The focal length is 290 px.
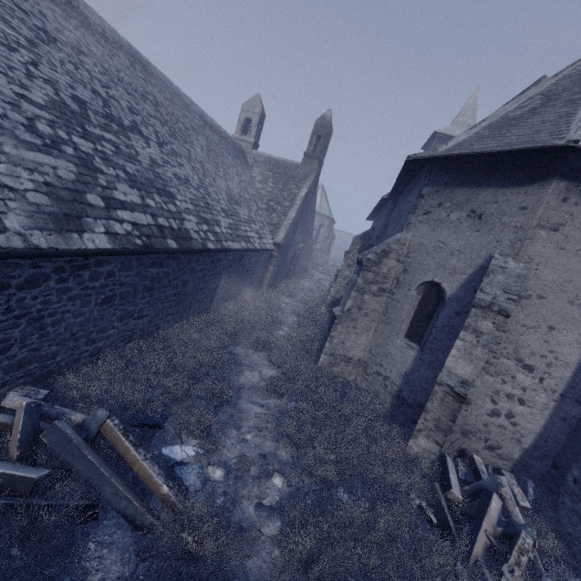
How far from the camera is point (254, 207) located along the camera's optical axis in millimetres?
17207

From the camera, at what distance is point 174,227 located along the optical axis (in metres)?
7.88

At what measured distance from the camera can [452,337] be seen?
725cm

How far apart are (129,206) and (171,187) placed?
2.56 metres

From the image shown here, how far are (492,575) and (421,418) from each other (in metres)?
2.54

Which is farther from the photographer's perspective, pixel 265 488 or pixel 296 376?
pixel 296 376

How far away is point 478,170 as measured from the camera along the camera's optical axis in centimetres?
741

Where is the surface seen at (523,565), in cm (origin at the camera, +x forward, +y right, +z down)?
(443, 354, 416)

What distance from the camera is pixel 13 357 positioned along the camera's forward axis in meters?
4.57

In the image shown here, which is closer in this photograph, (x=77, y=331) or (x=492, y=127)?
(x=77, y=331)

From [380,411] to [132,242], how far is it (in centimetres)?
759

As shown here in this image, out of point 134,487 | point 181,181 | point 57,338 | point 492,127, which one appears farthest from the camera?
point 181,181

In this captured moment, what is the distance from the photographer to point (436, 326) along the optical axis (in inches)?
302

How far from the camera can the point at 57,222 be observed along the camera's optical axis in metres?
4.68

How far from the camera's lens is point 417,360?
7964mm

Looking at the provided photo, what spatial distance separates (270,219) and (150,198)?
11.4 m

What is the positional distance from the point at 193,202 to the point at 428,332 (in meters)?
8.31

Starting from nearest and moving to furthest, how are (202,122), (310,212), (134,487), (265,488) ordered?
(134,487), (265,488), (202,122), (310,212)

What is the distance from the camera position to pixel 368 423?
7.52 metres

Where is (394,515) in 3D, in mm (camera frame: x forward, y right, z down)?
(4669, 1662, 3596)

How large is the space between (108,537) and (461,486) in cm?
656

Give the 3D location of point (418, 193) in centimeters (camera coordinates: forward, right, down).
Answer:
(889, 389, -295)

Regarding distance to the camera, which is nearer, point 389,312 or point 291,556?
point 291,556
